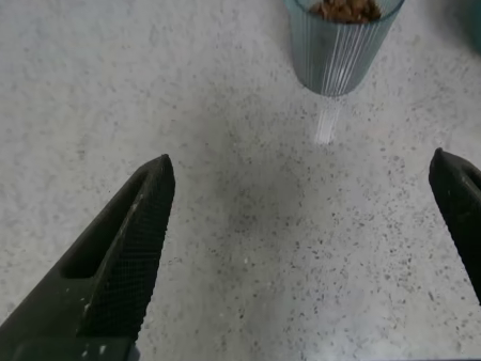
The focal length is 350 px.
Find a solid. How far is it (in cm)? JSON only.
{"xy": [345, 4], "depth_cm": 31.3}
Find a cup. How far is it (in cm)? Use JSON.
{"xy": [343, 46], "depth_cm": 25.8}
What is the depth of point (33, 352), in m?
0.057
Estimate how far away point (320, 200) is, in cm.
30.7
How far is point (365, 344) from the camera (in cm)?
26.9
